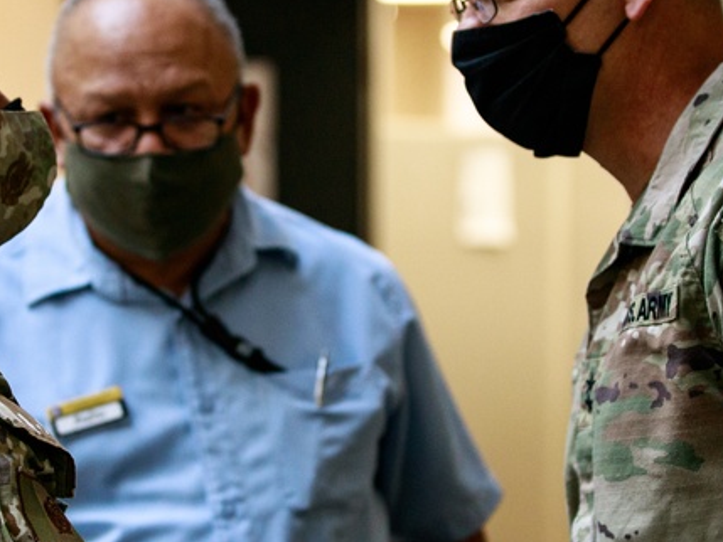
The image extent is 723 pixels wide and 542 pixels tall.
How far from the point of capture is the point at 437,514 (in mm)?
2487

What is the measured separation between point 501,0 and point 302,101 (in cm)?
402

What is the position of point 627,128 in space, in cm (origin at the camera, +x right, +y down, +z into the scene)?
(30, -16, 185)

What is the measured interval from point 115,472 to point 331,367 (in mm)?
348

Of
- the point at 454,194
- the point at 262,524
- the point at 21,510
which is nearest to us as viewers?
the point at 21,510

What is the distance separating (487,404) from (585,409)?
15.9 ft

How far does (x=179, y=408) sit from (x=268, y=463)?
0.49 ft

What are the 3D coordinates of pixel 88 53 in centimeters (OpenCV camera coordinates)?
(-39, -31, 234)

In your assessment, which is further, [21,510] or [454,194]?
[454,194]

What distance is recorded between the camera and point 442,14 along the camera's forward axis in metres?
7.97

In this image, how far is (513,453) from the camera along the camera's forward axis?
21.7ft

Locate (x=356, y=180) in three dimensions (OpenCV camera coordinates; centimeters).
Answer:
(-2, -32, 593)

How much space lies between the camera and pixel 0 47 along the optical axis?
6240 mm

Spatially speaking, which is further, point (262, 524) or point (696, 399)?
point (262, 524)

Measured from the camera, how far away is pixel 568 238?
682 cm

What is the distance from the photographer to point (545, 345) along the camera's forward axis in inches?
265

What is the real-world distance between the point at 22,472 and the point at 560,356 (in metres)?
5.34

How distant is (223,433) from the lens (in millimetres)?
2298

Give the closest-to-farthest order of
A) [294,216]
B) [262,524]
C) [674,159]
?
[674,159] → [262,524] → [294,216]

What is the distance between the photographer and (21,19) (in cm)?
623

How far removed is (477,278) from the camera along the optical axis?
665 centimetres

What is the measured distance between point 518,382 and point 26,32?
2374 mm

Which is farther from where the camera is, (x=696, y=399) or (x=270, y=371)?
(x=270, y=371)
